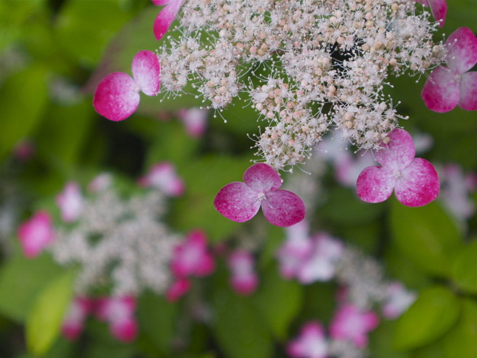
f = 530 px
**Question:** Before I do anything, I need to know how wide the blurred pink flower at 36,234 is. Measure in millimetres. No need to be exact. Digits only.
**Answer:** 17

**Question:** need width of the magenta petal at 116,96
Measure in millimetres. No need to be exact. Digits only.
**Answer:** 14

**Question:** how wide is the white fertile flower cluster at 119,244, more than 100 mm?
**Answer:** no

